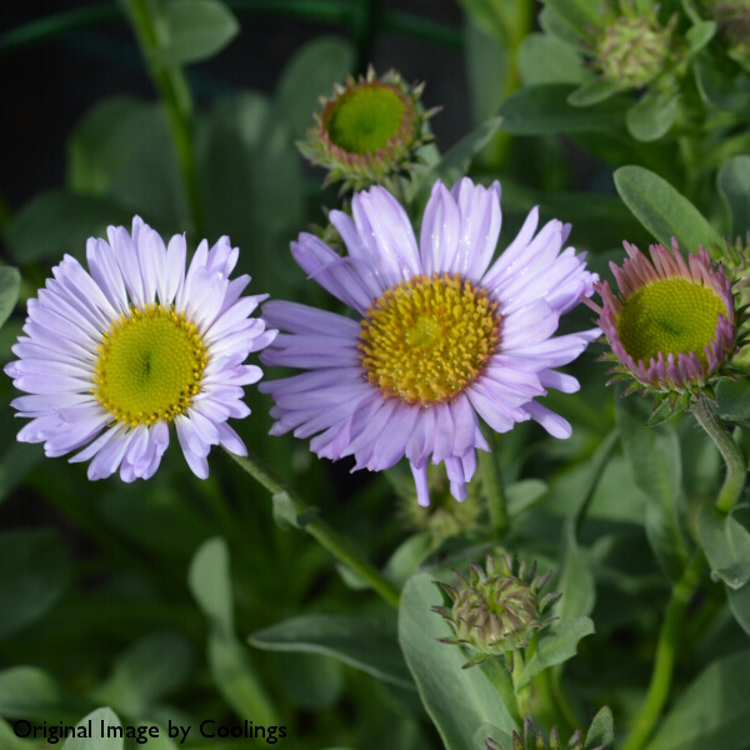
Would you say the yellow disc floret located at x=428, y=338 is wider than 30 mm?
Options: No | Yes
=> No
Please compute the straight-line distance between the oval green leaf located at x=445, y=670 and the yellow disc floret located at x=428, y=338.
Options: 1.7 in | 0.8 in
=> 1.7 in
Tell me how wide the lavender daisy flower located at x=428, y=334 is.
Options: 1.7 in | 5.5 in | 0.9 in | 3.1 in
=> 1.7 in
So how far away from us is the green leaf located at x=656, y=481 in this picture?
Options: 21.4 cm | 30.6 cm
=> 21.4 cm
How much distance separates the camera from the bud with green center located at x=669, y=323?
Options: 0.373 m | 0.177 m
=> 0.177 m
